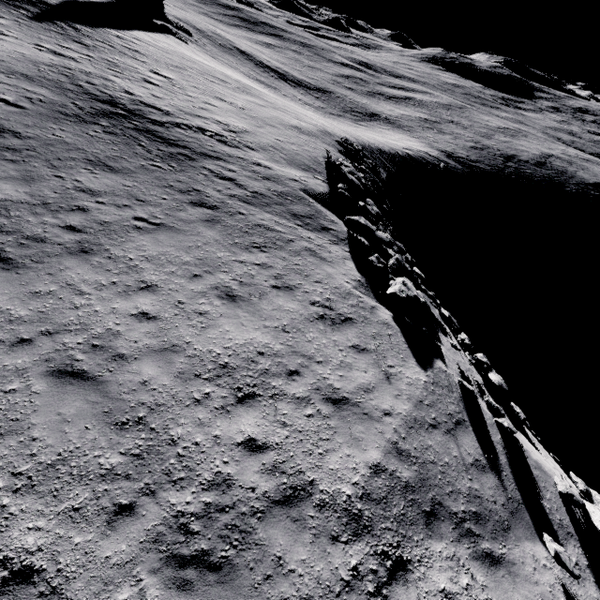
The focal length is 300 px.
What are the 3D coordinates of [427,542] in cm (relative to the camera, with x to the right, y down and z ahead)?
(251, 476, 589)

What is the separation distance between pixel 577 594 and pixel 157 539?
8567 millimetres

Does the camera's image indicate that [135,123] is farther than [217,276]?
Yes

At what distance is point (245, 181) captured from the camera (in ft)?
46.4

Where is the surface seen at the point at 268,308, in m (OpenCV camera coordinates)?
(-0.92, 0.26, 8.80)

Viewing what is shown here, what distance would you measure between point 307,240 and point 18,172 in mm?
10085

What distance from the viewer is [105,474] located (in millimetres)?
5094

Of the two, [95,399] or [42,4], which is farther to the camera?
[42,4]

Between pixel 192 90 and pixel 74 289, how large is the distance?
20.7 m

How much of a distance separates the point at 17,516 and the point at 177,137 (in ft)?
52.5

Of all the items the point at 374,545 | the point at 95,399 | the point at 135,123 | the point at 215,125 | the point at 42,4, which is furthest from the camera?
the point at 42,4

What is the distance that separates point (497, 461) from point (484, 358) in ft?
25.3

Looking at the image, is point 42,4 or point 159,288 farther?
point 42,4

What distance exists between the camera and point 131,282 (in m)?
8.12

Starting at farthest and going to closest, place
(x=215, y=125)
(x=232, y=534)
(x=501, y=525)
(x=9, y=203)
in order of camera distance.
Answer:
(x=215, y=125)
(x=9, y=203)
(x=501, y=525)
(x=232, y=534)

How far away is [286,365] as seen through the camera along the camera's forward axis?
7.65m

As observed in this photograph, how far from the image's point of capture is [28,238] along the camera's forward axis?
8.23 meters

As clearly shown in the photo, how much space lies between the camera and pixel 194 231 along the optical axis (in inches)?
412

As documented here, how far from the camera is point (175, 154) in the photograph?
14.1 m

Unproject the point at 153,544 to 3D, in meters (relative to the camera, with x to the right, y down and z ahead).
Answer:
(-2.27, 3.77, 4.64)

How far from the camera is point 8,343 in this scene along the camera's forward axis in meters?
6.17

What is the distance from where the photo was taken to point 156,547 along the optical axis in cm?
461

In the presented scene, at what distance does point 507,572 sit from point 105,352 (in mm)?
9513
